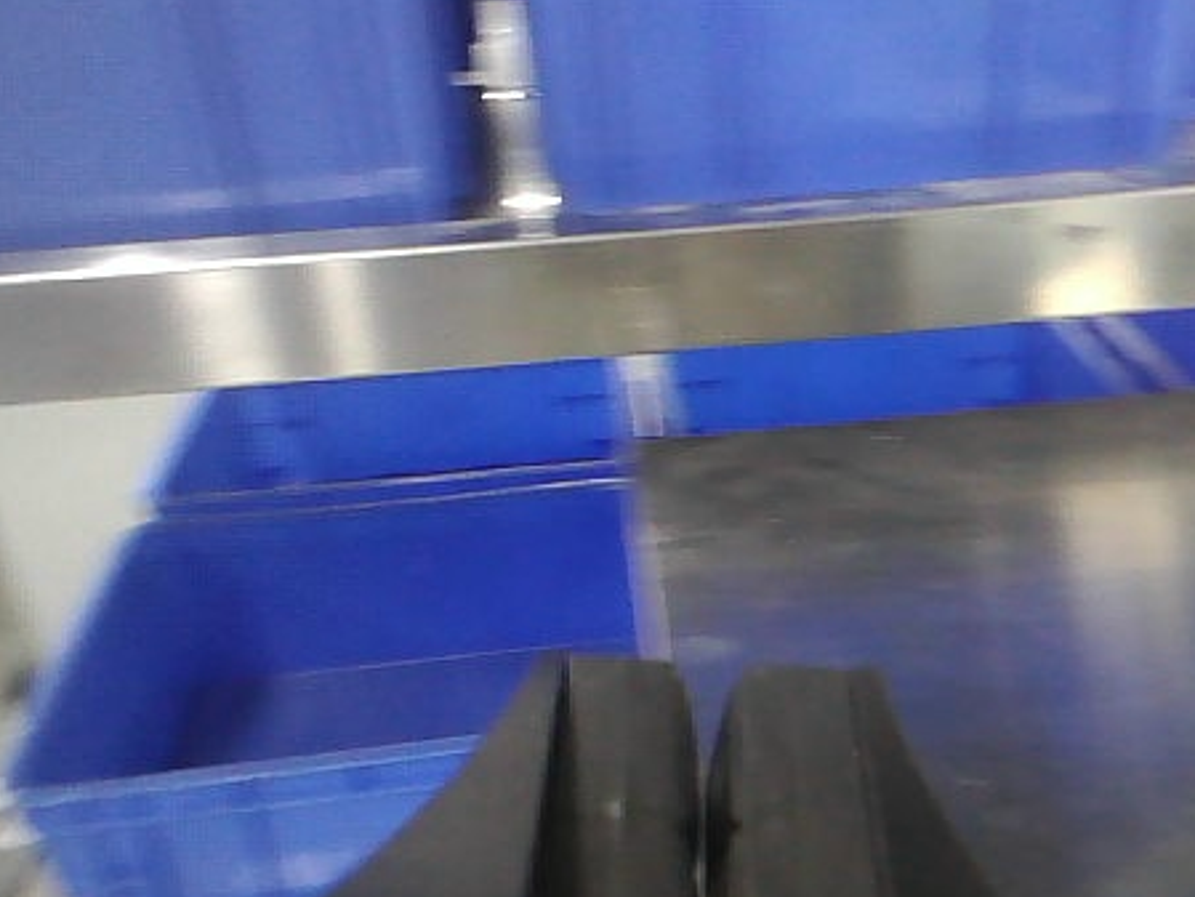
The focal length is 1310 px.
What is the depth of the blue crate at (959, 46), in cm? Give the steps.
True size ≈ 31.3 cm
Opposite edges: (536, 46), (1188, 46)
Size in the image = 1188 − 536 = 652 px
Depth = focal length × true size / size in the image = 1310 × 31.3 / 652 = 62.9 cm
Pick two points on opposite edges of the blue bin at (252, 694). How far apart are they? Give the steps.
True size ≈ 44.4 cm
Opposite edges: (45, 854), (521, 487)
Size in the image = √((521 − 45)² + (854 − 487)²) = 601 px
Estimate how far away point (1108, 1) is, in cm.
62.4
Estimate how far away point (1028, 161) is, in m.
0.653
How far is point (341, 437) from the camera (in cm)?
144.6
